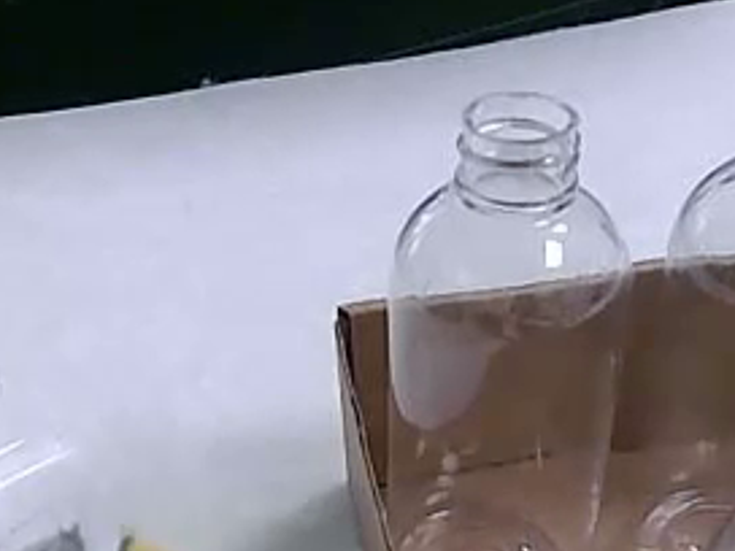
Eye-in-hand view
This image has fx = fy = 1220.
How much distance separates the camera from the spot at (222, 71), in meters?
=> About 0.715 m from the camera.
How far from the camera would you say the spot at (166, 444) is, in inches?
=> I'd say 12.4 in.
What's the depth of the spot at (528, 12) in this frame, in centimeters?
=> The depth is 70.8 cm.
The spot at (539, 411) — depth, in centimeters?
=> About 23.7 cm.
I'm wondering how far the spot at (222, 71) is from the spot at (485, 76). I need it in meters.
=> I get 0.277 m.
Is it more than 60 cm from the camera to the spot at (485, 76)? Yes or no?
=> No.
